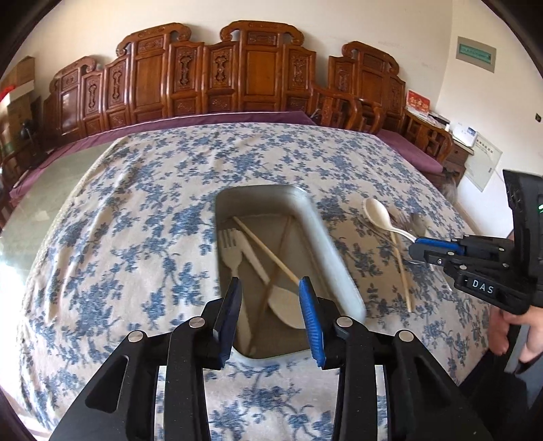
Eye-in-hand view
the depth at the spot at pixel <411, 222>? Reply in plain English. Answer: The range from the camera to the spot at pixel <411, 222> is 0.326 m.
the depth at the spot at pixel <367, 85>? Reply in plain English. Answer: The range from the camera to the spot at pixel <367, 85> is 1.116 m.
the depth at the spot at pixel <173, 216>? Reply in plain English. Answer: The range from the camera to the spot at pixel <173, 216> is 0.297 m.
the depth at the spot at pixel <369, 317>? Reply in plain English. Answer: The range from the camera to the spot at pixel <369, 317> is 0.213 m.
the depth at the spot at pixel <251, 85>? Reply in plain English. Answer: The range from the camera to the spot at pixel <251, 85> is 1.044 m.
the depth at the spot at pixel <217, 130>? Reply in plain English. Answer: The range from the camera to the spot at pixel <217, 130> is 0.557 m.
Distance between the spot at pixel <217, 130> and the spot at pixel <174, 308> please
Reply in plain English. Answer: The vector from the spot at pixel <217, 130> to the spot at pixel <174, 308> has a length of 0.527 m.
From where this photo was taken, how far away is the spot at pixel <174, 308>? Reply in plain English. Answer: The camera depth at the spot at pixel <174, 308> is 0.200 m.
